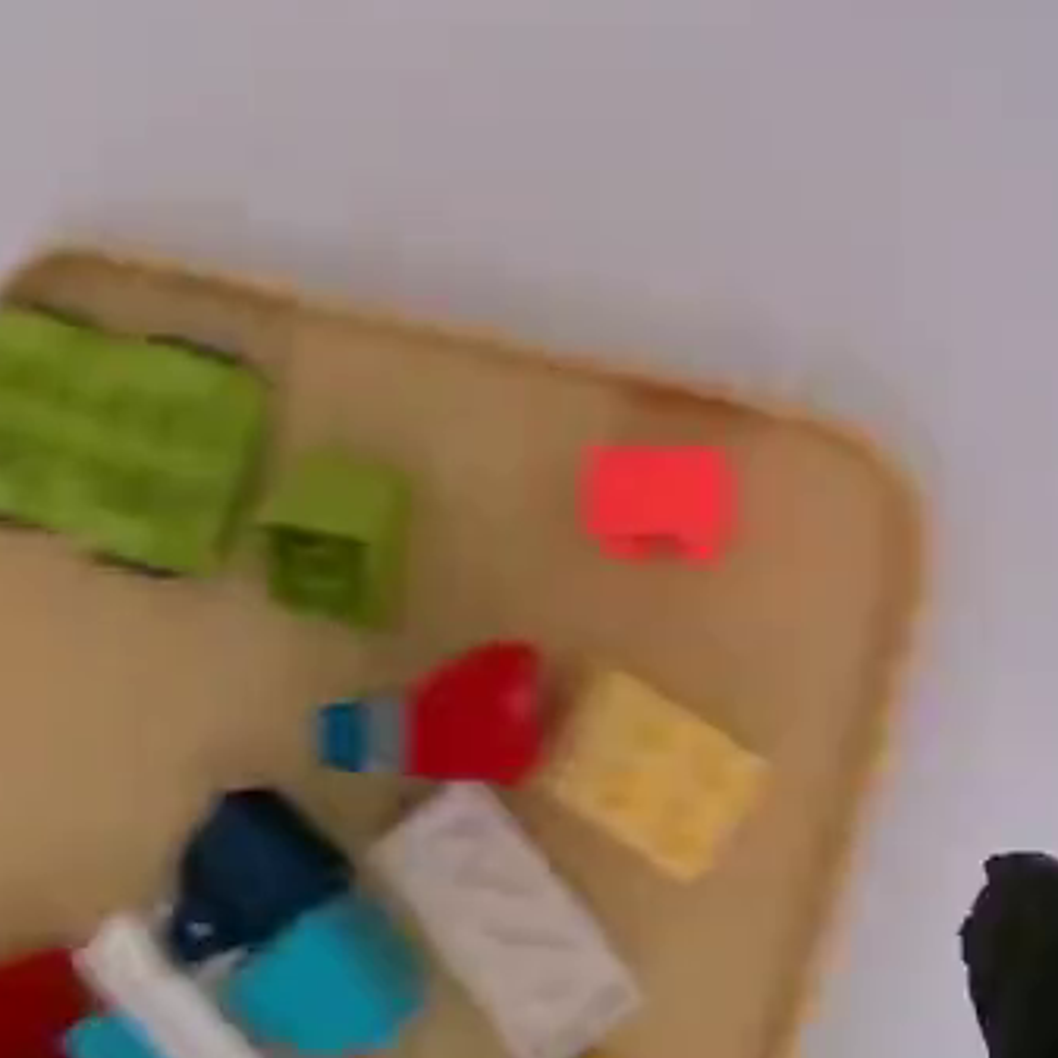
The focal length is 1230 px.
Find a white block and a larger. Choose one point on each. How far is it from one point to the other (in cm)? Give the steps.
White block: at (507, 924), depth ≈ 28.8 cm
Larger: at (102, 441), depth ≈ 32.8 cm
Gap across the image ≈ 15.5 cm
Depth gap = 32.8 - 28.8 = 4.0 cm
Distance = sqrt(gap across the image^2 + depth gap^2) = sqrt(15.5^2 + 4.0^2) = 16.0 cm
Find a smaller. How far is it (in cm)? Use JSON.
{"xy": [340, 541], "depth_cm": 30.4}
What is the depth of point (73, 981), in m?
0.319
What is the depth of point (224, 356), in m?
0.329
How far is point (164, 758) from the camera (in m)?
0.333
